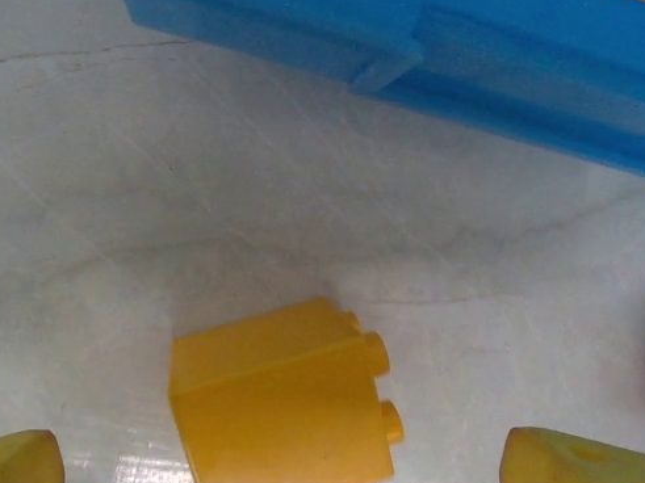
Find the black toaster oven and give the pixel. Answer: not in view
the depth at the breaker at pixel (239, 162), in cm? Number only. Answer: breaker not found
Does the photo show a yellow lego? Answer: yes
